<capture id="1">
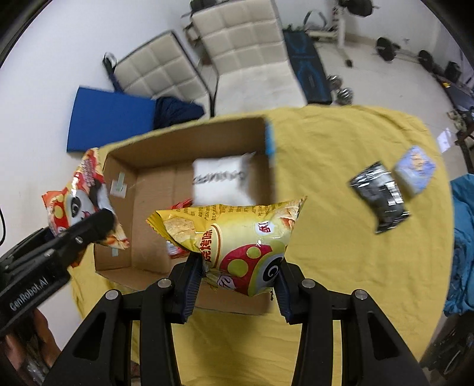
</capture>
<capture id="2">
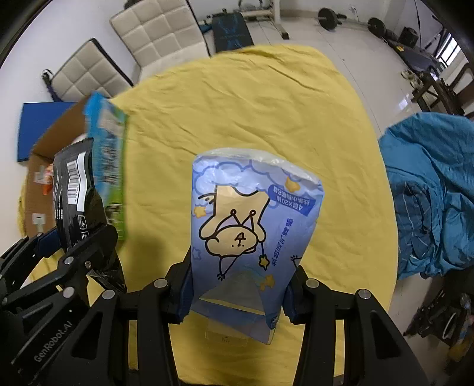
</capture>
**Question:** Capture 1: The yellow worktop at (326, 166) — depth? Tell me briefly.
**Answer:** Somewhere near 0.296m.

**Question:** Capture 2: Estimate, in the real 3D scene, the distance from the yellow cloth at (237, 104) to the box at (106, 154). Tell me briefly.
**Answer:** Estimated: 0.232m.

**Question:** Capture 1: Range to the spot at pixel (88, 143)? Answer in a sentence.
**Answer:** The depth is 0.531m.

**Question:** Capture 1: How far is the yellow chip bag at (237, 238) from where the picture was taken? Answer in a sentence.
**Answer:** The yellow chip bag at (237, 238) sits about 0.087m away.

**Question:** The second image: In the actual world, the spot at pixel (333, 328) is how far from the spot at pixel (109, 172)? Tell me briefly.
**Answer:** Close to 0.333m.

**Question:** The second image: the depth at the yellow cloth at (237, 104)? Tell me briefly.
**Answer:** Maybe 0.261m.

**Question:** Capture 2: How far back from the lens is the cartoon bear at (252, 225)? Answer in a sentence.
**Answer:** It's 0.076m away.

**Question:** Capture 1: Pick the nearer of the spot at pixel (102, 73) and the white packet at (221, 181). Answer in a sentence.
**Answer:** The white packet at (221, 181) is in front.

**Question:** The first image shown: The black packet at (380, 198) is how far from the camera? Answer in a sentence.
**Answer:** I'd estimate 0.243m.

